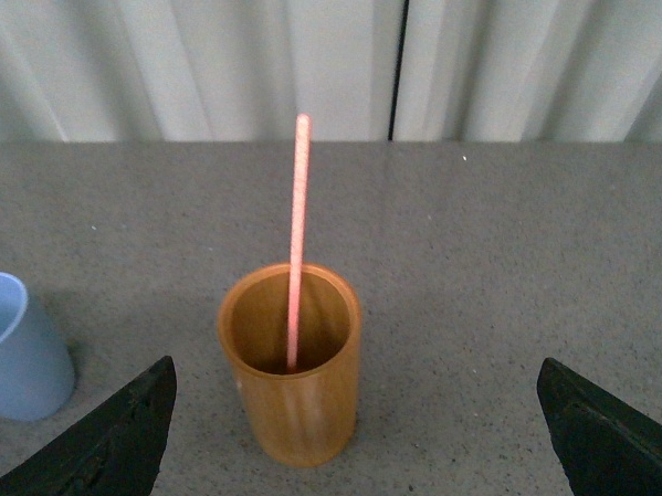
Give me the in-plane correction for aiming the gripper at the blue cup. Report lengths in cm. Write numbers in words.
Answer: Left twenty centimetres, down thirteen centimetres
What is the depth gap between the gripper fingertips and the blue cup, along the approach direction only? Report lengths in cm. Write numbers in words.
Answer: Thirteen centimetres
